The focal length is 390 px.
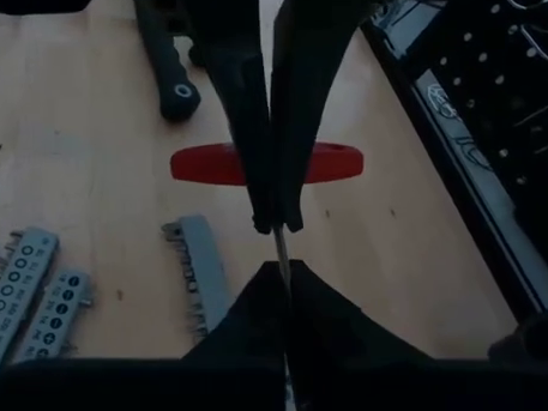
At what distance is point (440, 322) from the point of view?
0.31 meters

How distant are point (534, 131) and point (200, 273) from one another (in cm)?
32.4

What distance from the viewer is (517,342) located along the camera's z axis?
230 mm

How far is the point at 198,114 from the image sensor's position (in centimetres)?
31.8

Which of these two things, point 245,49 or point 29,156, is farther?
point 29,156

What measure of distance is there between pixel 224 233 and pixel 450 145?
0.29 metres

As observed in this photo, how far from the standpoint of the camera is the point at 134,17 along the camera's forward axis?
1.155ft

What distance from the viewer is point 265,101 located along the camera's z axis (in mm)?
107

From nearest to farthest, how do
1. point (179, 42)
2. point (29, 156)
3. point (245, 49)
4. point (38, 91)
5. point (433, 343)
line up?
point (245, 49) → point (29, 156) → point (38, 91) → point (433, 343) → point (179, 42)

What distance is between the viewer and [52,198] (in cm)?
22.5

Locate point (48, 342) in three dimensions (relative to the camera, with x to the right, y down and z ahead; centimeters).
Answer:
(-10.8, 6.5, 17.7)

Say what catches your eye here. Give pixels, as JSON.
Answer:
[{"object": "thin steel shaft", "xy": [281, 246]}]

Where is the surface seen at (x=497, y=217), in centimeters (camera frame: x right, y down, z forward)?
(21.0, 1.2, 38.9)

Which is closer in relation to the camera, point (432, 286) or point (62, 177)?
point (62, 177)

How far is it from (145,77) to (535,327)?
316mm

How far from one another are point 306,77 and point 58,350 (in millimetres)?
167

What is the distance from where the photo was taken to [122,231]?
23.3cm

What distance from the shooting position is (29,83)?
0.861ft
